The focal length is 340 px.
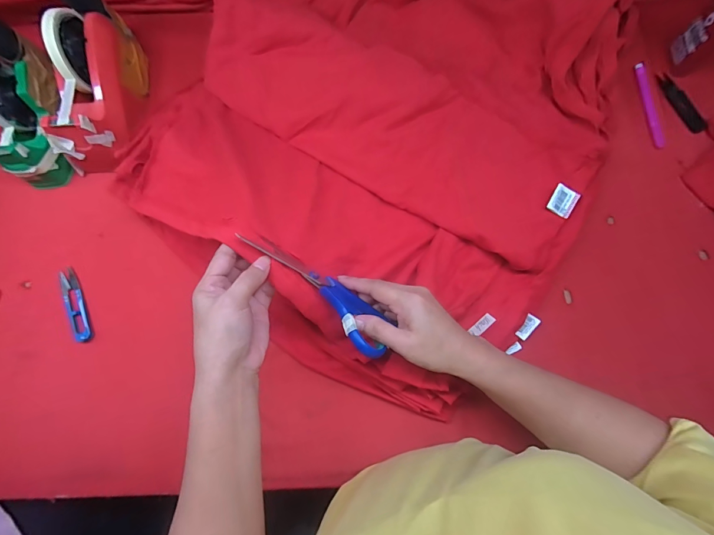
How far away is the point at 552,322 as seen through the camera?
0.435 meters

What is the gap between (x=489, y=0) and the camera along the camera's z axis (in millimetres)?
466

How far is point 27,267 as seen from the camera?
18.12 inches

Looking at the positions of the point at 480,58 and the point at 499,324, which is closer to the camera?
the point at 499,324

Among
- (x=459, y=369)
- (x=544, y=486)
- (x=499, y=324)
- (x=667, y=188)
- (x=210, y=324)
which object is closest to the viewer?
(x=544, y=486)

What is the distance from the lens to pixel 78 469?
41.1 cm

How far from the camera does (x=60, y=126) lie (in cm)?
40.5

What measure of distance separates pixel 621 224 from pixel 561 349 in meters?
0.188

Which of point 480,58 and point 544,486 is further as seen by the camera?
point 480,58

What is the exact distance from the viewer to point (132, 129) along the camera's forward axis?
463mm

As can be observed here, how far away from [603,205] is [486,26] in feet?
0.963

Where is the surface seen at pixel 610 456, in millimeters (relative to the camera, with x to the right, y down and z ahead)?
(214, 160, 285)

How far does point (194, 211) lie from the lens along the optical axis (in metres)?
0.405

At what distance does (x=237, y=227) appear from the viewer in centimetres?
31.9

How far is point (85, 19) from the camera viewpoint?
425 mm

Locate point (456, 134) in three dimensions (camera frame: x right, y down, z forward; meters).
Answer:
(0.128, -0.173, 0.437)

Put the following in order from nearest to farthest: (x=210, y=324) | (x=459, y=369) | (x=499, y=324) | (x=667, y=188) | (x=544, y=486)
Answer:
(x=544, y=486)
(x=210, y=324)
(x=459, y=369)
(x=499, y=324)
(x=667, y=188)

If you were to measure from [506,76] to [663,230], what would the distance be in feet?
0.969

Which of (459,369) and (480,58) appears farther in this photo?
(480,58)

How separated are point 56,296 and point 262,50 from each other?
1.382ft

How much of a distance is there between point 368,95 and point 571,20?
268 mm

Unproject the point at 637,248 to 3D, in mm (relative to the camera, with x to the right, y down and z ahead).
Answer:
(373, -25, 448)

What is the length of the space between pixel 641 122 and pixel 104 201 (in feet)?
2.511
